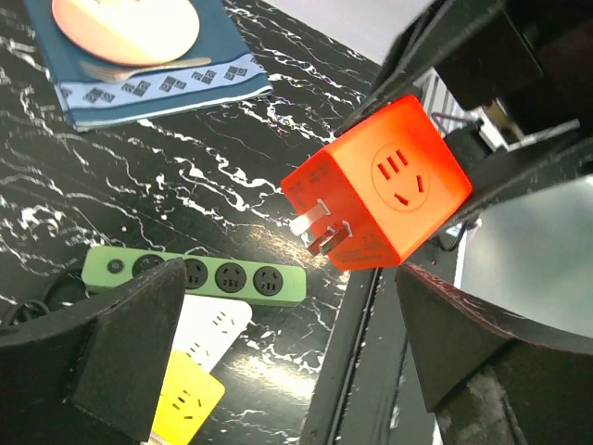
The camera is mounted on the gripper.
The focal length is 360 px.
> With focus locked on the red plug at x=377, y=190, does the yellow plug at x=190, y=393 sit behind the focus or in front of the focus?
behind the focus
> In a depth map coloured red for near and blue for far, would the yellow plug at x=190, y=393 be bluer than the red plug at x=377, y=190?
yes
> A person stands across from the camera looking straight at it. To that person, is the red plug at x=377, y=190 on the left or right side of the yellow plug at x=190, y=393?
left
> Looking at a transparency of this image from its reverse side, is the yellow plug at x=190, y=393 to the left or right?
right
> Zoomed in at the top of this image and scrolling down, which of the yellow plug at x=190, y=393 or the red plug at x=377, y=190 comes into view first?
the red plug
